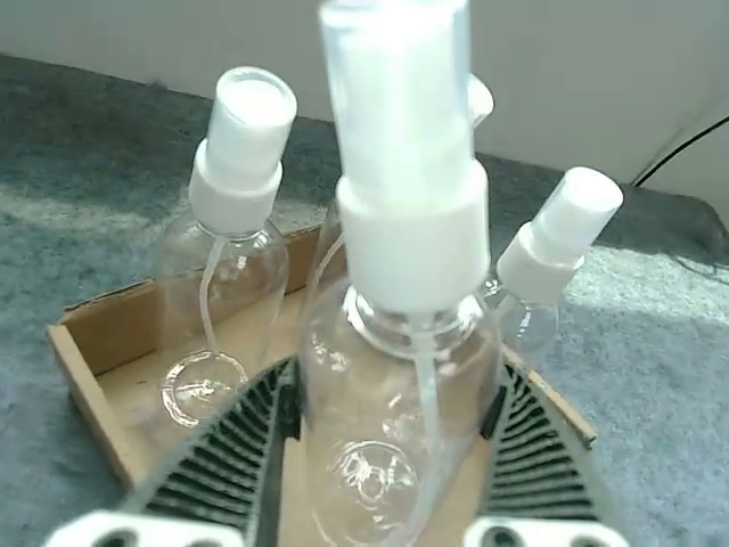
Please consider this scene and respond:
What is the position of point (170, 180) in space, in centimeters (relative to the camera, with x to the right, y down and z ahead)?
(-12.3, -5.6, 30.6)

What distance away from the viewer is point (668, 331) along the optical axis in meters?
0.349

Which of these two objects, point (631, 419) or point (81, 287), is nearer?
point (81, 287)

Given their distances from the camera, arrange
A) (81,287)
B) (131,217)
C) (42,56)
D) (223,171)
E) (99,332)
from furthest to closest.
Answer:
(42,56) > (131,217) > (81,287) > (99,332) > (223,171)

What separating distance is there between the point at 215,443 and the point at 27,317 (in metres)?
0.181

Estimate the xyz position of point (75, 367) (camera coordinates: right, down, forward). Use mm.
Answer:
(-100, 31, 171)

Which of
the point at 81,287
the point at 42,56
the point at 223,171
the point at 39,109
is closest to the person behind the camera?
the point at 223,171

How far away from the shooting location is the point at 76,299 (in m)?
0.235

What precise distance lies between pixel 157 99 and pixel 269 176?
27.6 cm

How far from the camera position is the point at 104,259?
254mm

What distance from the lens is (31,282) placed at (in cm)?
23.4

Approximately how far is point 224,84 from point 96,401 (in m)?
0.112

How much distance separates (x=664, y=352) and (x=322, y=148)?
0.884 ft

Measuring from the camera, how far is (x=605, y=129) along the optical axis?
0.431 m

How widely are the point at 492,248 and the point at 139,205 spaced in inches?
8.77

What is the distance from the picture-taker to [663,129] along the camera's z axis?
1.430 feet

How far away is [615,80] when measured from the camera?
0.399 m

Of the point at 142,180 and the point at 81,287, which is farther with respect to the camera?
the point at 142,180

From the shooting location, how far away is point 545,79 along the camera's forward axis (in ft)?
1.287

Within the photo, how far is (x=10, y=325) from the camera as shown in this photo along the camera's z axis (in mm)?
218

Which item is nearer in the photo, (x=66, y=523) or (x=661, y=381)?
(x=66, y=523)

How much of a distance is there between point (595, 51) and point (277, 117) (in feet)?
1.132

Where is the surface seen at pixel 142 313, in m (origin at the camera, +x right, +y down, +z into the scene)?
(-0.094, 0.016, 0.207)
